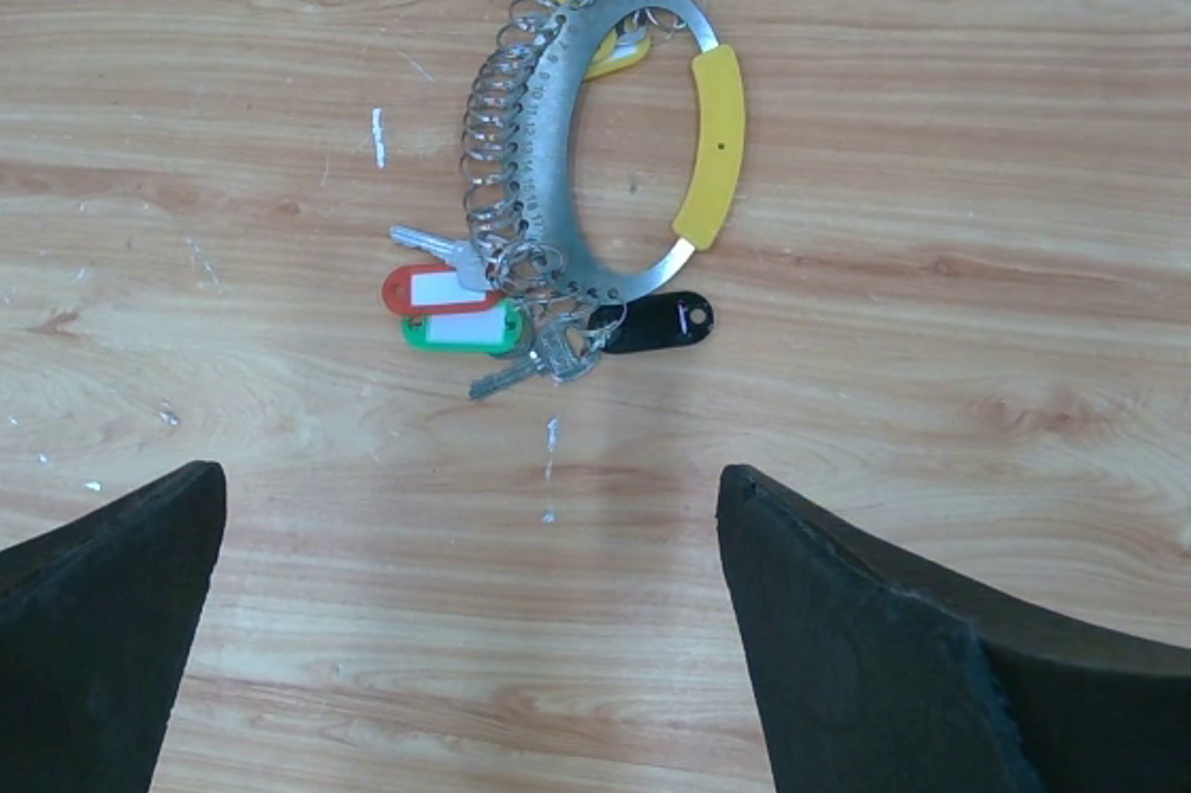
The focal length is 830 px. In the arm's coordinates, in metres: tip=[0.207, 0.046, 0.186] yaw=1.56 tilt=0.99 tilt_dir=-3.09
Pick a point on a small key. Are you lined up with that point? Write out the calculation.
Small key: at (459, 254)
Going straight down, the gripper lands at: (524, 479)
Offset right in the image ≈ -0.026 m
Offset up in the image ≈ 0.091 m
Image right, in the arm's axes = (cos(yaw), sin(yaw)) = (cos(1.56), sin(1.56)) = (0.011, 1.000)
Image up, in the arm's axes = (-sin(yaw), cos(yaw)) = (-1.000, 0.011)
Move = offset right × image right + offset up × image up = -0.026 × (0.011, 1.000) + 0.091 × (-1.000, 0.011) = (-0.091, -0.025) m
Goal = tip + move = (0.207, 0.046) + (-0.091, -0.025) = (0.116, 0.021) m
Distance to move = √((-0.091)² + (-0.025)²) = 0.094 m
Lined up (within 0.02 m)? 0.094 ≥ 0.02, so no
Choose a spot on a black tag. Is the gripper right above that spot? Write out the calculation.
Black tag: at (663, 318)
Going straight down, the gripper lands at: (524, 479)
Offset right in the image ≈ 0.054 m
Offset up in the image ≈ 0.063 m
Image right, in the arm's axes = (cos(yaw), sin(yaw)) = (cos(1.56), sin(1.56)) = (0.011, 1.000)
Image up, in the arm's axes = (-sin(yaw), cos(yaw)) = (-1.000, 0.011)
Move = offset right × image right + offset up × image up = 0.054 × (0.011, 1.000) + 0.063 × (-1.000, 0.011) = (-0.062, 0.055) m
Goal = tip + move = (0.207, 0.046) + (-0.062, 0.055) = (0.145, 0.101) m
Distance to move = √((-0.062)² + 0.055²) = 0.083 m
Lined up (within 0.02 m)? 0.083 ≥ 0.02, so no
